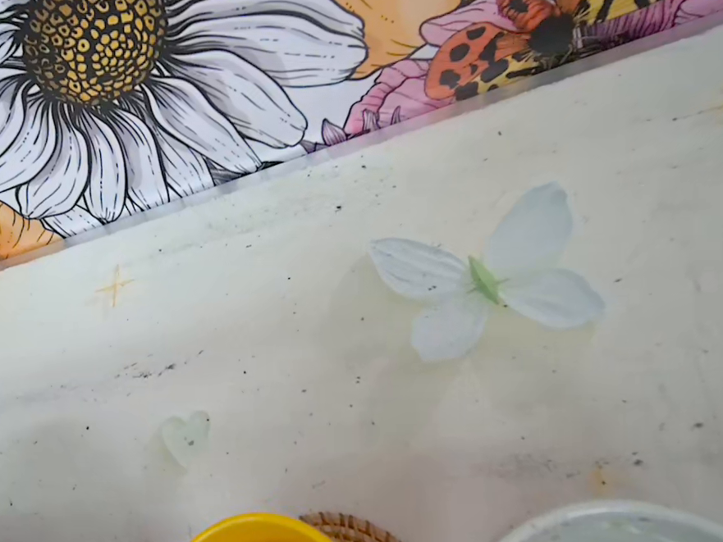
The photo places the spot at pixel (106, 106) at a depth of 0.358 m.
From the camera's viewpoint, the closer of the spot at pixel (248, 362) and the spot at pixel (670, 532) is the spot at pixel (670, 532).
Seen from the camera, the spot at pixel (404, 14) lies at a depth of 0.357 m.
